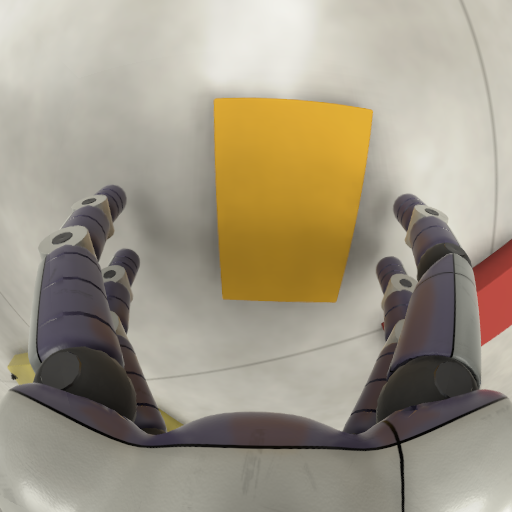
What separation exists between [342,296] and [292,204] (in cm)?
14.7

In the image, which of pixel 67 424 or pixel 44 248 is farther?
pixel 44 248

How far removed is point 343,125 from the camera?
172mm

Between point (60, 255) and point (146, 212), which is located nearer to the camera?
point (60, 255)

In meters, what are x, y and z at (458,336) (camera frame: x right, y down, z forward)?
(0.057, 0.023, 0.057)

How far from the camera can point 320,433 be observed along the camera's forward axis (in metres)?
0.038

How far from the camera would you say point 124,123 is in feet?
0.654

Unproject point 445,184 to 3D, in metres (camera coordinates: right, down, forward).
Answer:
(0.197, -0.074, 0.217)

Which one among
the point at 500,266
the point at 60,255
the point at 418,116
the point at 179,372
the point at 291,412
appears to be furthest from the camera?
the point at 291,412

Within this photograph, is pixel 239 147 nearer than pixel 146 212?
Yes

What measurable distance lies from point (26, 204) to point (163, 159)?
0.213 m

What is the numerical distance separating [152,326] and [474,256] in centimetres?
45.1

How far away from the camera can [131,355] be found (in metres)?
0.126

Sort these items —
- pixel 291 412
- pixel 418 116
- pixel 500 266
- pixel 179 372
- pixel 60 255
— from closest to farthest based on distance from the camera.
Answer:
pixel 60 255 < pixel 418 116 < pixel 500 266 < pixel 179 372 < pixel 291 412

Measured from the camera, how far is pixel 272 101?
0.166 metres

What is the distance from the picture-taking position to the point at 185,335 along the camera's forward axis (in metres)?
0.348

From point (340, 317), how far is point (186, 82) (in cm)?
31.1

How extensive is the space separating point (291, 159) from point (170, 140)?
4.30 inches

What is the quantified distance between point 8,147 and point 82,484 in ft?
1.205

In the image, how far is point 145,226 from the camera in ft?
0.845

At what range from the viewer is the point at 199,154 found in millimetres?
217

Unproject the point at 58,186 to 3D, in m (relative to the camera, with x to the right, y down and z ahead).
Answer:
(-0.223, -0.079, 0.231)

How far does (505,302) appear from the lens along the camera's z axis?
25.3cm
